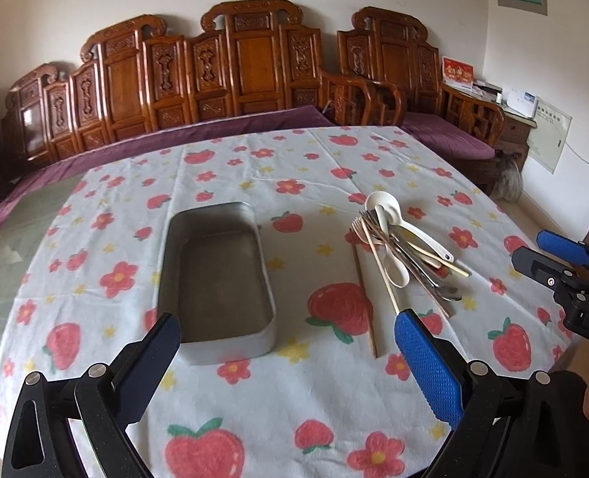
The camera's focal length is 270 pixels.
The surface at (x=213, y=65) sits 108.2 centimetres from the camera.
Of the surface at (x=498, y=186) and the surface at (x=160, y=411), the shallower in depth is the surface at (x=160, y=411).
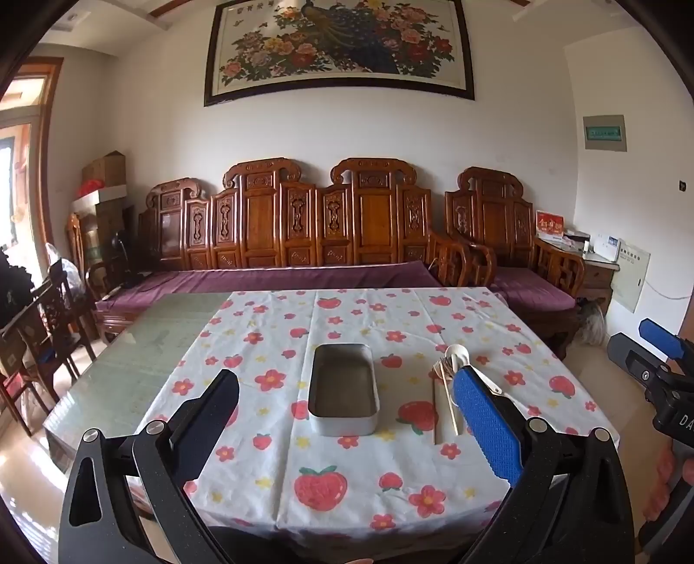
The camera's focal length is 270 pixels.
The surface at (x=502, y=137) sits 137.5 centimetres from the camera.
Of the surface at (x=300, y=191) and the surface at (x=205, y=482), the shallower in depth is the surface at (x=205, y=482).
